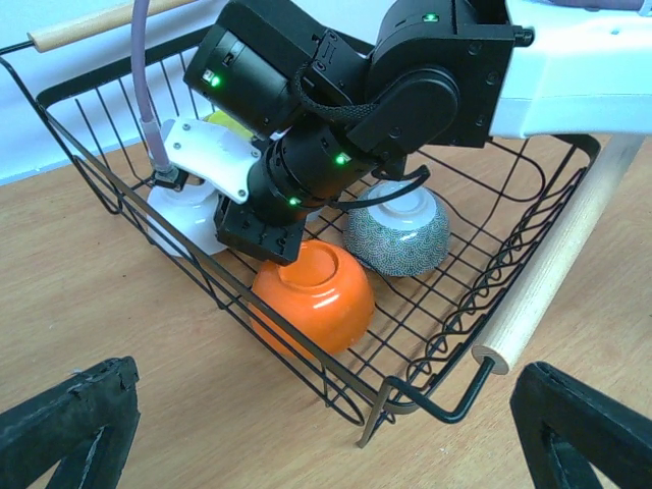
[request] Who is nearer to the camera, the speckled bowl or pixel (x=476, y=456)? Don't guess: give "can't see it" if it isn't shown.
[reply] Pixel (x=476, y=456).
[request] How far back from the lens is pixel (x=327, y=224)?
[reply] 468 mm.
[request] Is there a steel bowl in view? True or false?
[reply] False.
